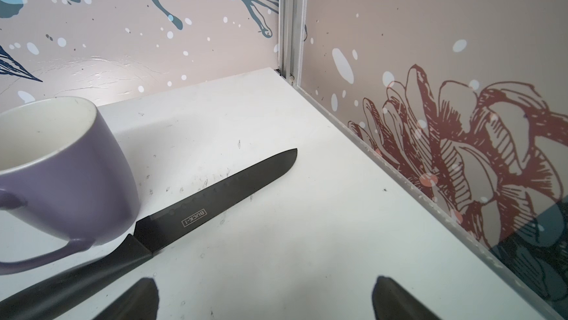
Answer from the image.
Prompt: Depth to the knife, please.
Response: It's about 0.160 metres away.

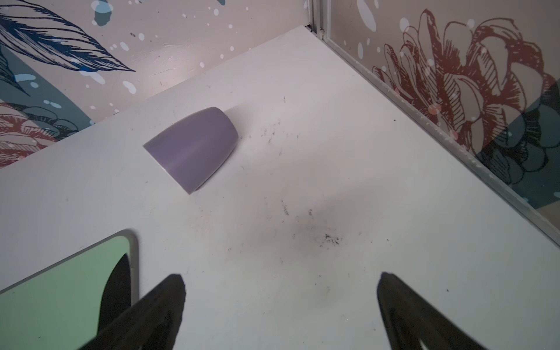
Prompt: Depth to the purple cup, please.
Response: It's about 0.254 metres away.

